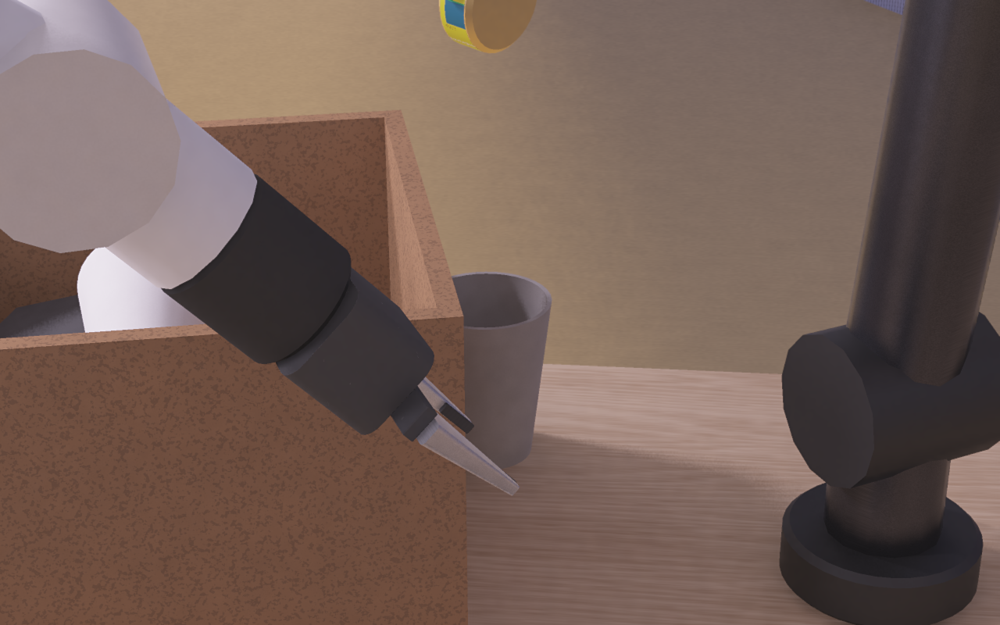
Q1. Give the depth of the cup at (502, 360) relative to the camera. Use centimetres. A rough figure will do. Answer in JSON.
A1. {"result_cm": 113}

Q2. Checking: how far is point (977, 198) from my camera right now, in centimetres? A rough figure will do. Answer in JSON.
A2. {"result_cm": 91}

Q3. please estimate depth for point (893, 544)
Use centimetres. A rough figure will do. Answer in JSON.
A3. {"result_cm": 102}

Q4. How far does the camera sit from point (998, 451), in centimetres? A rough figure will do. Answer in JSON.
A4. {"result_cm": 120}

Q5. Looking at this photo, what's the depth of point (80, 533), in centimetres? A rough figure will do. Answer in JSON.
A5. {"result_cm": 91}

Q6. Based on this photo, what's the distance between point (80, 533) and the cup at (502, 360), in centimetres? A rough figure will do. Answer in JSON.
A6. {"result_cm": 32}

